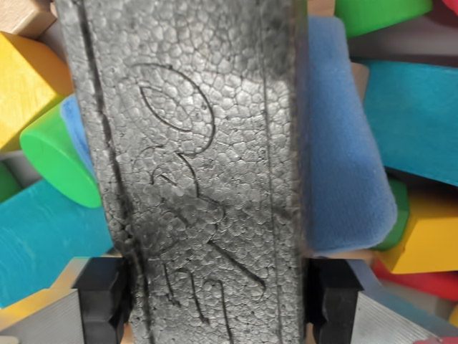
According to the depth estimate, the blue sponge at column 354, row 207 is 0.11 m from the camera.
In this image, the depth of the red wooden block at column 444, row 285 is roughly 0.20 m.
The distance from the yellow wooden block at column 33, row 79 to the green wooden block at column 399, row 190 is 0.16 m.
